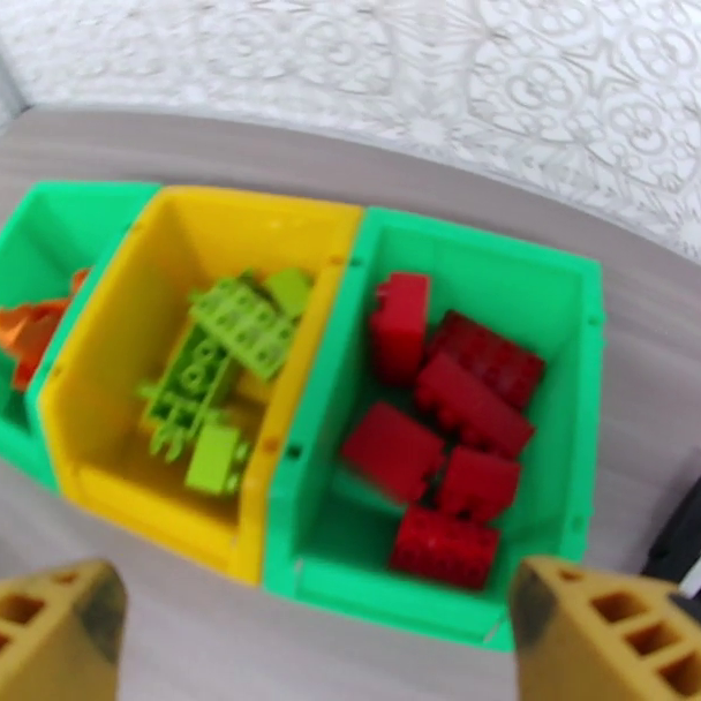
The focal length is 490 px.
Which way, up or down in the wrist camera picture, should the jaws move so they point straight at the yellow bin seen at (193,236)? up
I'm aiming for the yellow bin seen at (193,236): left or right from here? left
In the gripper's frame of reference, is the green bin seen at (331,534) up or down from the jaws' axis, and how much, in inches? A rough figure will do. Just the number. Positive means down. 4
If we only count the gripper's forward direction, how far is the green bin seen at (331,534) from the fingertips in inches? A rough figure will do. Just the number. 4
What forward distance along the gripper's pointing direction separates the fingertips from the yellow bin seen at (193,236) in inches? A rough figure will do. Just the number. 9
